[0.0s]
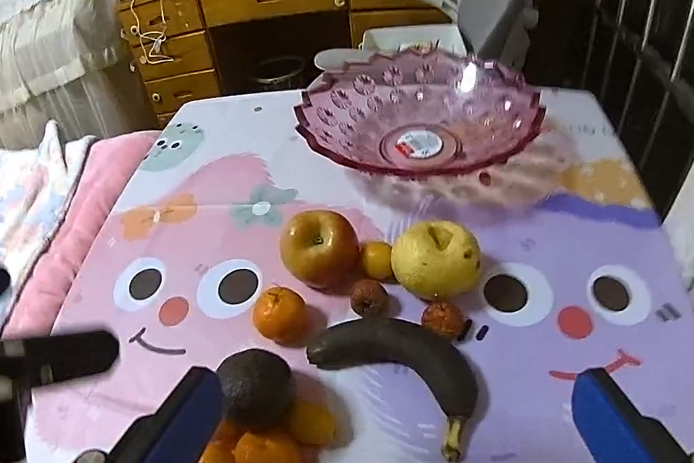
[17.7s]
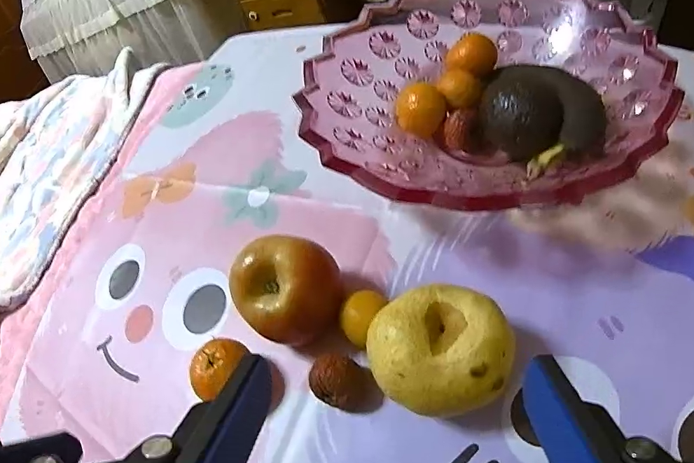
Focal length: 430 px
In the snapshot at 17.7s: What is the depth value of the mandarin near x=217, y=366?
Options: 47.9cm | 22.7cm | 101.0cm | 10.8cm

22.7cm

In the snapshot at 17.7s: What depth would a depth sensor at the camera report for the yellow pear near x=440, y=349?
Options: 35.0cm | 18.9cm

18.9cm

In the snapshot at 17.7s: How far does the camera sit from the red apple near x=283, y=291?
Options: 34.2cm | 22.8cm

22.8cm

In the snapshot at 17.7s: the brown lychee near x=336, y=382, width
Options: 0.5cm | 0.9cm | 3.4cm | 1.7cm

3.4cm

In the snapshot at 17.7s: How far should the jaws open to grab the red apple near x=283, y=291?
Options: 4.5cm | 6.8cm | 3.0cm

6.8cm

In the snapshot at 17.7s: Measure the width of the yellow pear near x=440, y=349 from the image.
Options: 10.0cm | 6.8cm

6.8cm

